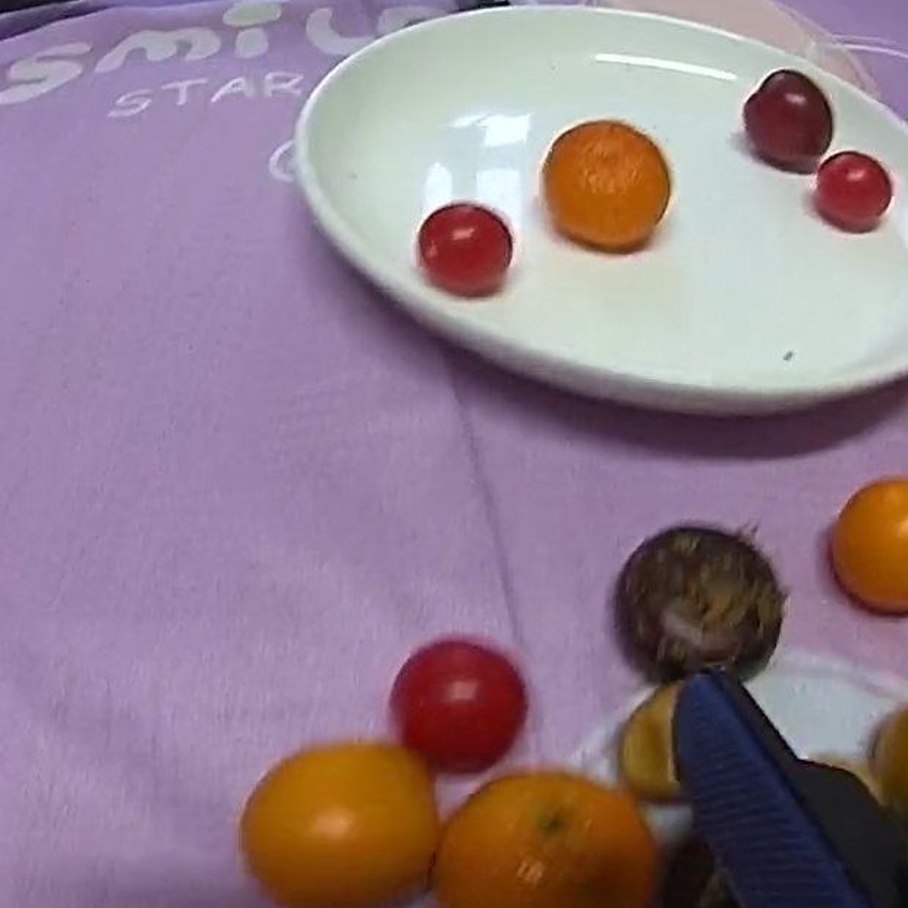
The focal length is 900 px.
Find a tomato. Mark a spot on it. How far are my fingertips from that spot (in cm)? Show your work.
Where the fingertips would meet: at (324, 668), depth ≈ 13.1 cm
Tomato: at (457, 702), depth ≈ 17.6 cm
Ahead = object depth − fingertip depth = 17.6 − 13.1 = 4.5 cm
Right of the fingertips ≈ 2.7 cm
Down from the fingertips ≈ 2.0 cm
Total distance = √(ahead² + right² + down²) = √(4.5² + 2.7² + 2.0²) = 5.6 cm
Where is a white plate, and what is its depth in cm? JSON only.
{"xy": [750, 306], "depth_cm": 27.4}
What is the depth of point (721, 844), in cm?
9.2
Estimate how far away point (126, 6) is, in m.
0.46
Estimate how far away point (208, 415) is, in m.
0.26
